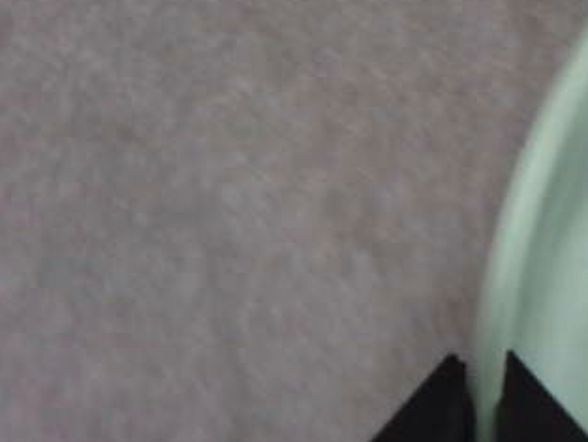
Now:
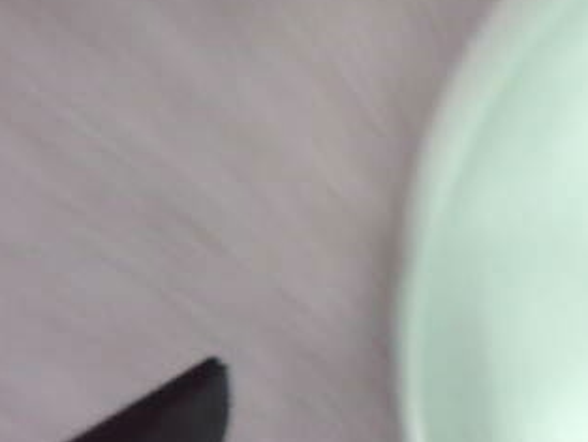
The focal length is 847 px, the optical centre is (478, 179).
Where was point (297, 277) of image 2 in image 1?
[219, 173]
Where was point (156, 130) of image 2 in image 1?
[94, 44]
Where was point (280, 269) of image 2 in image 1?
[204, 167]
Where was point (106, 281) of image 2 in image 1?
[47, 177]
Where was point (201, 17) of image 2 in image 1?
out of view
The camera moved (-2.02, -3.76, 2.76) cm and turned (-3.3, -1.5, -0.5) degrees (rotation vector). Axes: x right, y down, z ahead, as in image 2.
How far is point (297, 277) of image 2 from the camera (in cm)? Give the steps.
Match in image 1: (219, 173)
Lens distortion: small
Without the rotation = (219, 173) rotated by (3.3, 1.5, 0.5) degrees = (243, 122)
Shift in y = 122 − 277 = -155 px
Pixels from centre = 122 − 179 = -57 px
Depth = (focal length × move down − pixels from centre × move ahead) / shift = (847 × (-3.76) − (-57) × 2.76) / (-155) = (-3184.72 − (-157.32)) / (-155) = -3027.4 / (-155) = 19.5 cm
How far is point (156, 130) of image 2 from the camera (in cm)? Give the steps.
Match in image 1: (94, 44)
Lens distortion: small
Without the rotation = (94, 44) rotated by (3.3, 1.5, 0.5) degrees = (118, -8)
Shift in y = -8 − 130 = -138 px
Pixels from centre = -8 − 179 = -187 px
Depth = (focal length × move down − pixels from centre × move ahead) / shift = (847 × (-3.76) − (-187) × 2.76) / (-138) = (-3184.72 − (-516.12)) / (-138) = -2668.6 / (-138) = 19.3 cm
